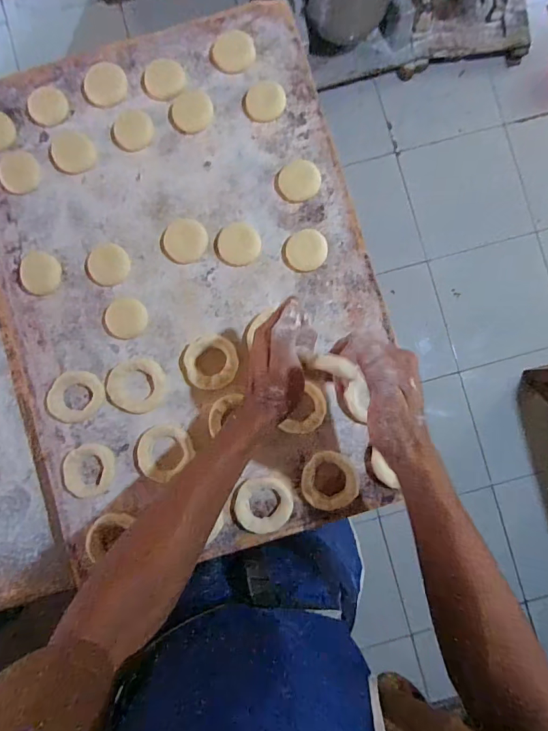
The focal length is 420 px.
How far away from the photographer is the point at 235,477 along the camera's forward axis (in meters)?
0.393

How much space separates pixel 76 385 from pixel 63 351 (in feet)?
0.139

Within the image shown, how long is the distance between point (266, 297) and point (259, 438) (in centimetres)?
17.5

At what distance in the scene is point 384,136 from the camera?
4.913ft

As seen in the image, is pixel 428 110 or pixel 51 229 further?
pixel 428 110

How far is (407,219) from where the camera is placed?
57.63 inches

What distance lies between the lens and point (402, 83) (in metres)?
1.527

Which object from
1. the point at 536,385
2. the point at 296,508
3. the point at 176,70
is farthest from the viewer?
the point at 536,385

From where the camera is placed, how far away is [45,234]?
1.645ft

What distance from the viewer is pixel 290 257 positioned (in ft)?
1.616

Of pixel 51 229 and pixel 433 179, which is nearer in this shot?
pixel 51 229

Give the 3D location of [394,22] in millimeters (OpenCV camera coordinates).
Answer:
(389, -1100, 1406)

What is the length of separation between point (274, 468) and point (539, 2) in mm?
2084

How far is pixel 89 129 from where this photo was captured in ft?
1.679

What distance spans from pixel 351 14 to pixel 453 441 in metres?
1.424

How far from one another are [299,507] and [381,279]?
3.641 ft

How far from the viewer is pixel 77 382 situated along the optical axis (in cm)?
47.9

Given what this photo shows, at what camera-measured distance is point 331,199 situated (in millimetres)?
501

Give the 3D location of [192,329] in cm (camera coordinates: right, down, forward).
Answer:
(-9.3, -4.0, 48.5)

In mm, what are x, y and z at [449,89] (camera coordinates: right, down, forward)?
(626, -977, 1538)

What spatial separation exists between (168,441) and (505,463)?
4.230 feet

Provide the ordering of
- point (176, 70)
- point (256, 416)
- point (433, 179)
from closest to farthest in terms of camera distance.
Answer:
point (256, 416) < point (176, 70) < point (433, 179)

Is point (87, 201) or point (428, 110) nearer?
point (87, 201)
